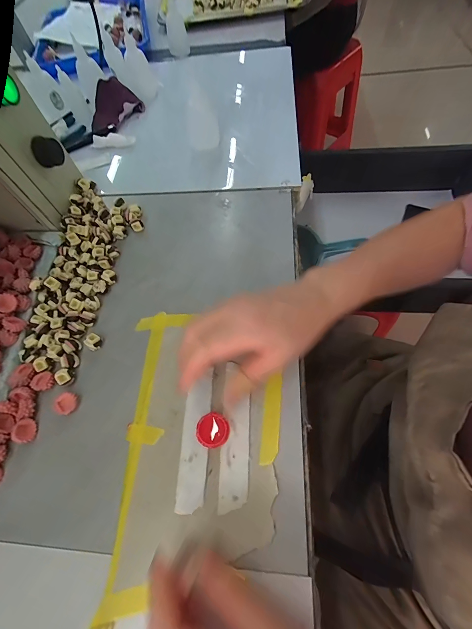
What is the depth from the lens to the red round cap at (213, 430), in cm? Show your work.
Opposite edges: (212, 411), (212, 449)
Actual size across the view: about 3.3 cm
Size in the image = 449 - 411 = 38 px
Focal length: about 280 px
Distance from the camera = focal length * actual size / size in the image = 280 * 3.3 / 38 = 24.3 cm
